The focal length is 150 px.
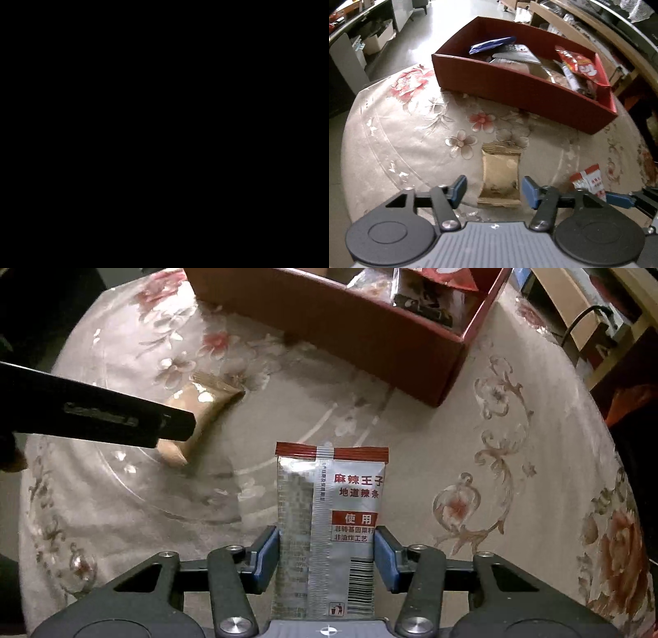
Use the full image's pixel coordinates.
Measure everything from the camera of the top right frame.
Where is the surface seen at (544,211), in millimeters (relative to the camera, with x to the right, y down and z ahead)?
(26, 35, 71)

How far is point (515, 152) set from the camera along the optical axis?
0.19 metres

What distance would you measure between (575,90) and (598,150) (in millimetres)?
108

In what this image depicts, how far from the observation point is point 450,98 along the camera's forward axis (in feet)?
0.73

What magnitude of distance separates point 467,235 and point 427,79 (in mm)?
260

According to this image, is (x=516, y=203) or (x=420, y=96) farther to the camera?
(x=420, y=96)

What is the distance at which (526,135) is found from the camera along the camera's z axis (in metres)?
0.21

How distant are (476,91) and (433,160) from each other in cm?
11.4

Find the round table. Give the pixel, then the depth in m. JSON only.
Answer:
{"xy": [390, 134], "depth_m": 0.188}

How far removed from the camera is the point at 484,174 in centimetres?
17.9

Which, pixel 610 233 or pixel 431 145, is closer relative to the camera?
pixel 610 233

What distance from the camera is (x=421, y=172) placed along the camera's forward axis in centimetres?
17.4

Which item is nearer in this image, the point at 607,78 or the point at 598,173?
the point at 598,173

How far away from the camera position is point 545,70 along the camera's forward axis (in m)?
0.23

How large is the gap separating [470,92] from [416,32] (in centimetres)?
110.2

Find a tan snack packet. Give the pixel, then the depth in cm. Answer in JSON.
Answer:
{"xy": [501, 177], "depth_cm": 17.6}

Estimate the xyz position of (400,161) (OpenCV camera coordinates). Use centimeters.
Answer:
(-12.4, 2.5, 17.5)

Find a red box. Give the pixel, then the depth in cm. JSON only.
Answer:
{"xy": [514, 90], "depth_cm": 19.3}

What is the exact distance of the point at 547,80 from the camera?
16.6cm

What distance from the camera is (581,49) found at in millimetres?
243
